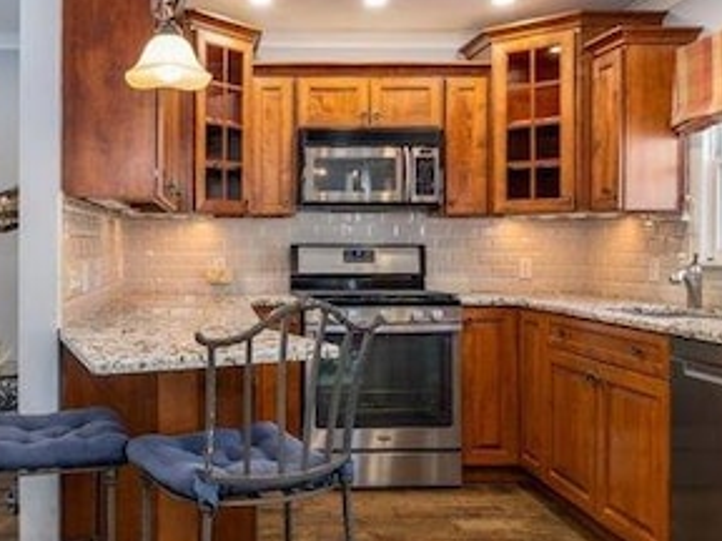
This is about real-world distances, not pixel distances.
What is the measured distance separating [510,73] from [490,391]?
1.78m

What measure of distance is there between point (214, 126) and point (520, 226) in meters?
1.96

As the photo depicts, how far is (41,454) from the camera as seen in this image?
6.71 ft

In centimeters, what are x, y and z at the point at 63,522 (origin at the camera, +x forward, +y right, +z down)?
(263, -99, 84)

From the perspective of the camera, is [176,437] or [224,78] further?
[224,78]

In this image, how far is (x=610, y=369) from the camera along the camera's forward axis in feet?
11.7

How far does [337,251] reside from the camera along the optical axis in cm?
498

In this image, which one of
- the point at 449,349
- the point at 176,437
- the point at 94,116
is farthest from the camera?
the point at 449,349

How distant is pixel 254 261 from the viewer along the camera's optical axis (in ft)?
16.2

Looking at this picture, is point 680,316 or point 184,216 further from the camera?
point 184,216

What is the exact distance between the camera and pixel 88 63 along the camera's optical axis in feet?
8.99

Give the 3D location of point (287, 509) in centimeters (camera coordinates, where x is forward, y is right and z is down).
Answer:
(220, -21, 63)

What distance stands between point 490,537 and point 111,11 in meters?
2.64

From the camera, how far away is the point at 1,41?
15.6ft

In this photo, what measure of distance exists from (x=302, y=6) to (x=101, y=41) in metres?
1.90

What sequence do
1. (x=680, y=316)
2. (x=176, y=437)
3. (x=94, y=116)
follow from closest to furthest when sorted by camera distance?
1. (x=176, y=437)
2. (x=94, y=116)
3. (x=680, y=316)

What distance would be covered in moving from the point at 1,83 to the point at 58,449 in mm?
3480

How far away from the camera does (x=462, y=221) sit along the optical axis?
517cm

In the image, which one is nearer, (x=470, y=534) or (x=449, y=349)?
(x=470, y=534)

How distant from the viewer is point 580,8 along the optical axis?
4.78 metres

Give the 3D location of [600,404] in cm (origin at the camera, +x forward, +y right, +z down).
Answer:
(364, 95, 55)

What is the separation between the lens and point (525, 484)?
178 inches

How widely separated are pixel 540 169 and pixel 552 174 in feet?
0.27
